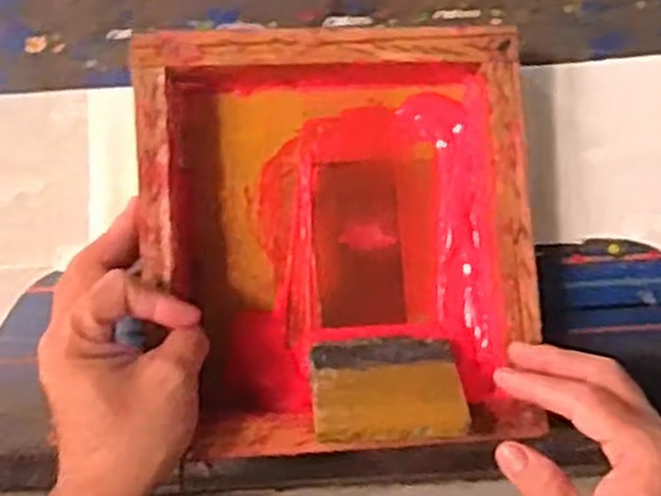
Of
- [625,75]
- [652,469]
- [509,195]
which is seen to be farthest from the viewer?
[625,75]

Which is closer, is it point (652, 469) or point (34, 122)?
point (652, 469)

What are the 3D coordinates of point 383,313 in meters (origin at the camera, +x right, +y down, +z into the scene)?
(0.035, 0.042, 0.566)

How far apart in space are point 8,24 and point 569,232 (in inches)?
16.34

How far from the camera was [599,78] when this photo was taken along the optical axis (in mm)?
590

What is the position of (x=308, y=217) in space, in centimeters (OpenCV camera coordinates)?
(-1.5, -2.0, 56.9)

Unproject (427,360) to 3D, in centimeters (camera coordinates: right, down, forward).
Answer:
(5.9, 6.8, 52.8)

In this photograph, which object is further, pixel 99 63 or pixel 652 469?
pixel 99 63

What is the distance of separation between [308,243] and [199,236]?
70mm

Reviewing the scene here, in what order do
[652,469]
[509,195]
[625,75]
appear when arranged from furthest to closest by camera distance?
[625,75] → [509,195] → [652,469]

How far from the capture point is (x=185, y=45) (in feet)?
1.74

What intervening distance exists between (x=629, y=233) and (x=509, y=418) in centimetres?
15.3

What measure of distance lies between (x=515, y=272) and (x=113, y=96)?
0.973 ft

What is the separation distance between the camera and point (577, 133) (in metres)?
0.58

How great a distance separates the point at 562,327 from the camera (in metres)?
0.57

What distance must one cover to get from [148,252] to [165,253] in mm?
10

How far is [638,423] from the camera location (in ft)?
1.44

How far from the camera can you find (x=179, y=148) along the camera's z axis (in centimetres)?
55.9

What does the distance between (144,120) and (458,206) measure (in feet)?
0.68

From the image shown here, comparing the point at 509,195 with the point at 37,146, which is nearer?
the point at 509,195

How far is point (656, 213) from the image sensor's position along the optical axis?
573 mm

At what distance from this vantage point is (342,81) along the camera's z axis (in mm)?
576

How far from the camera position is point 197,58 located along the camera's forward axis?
528 mm
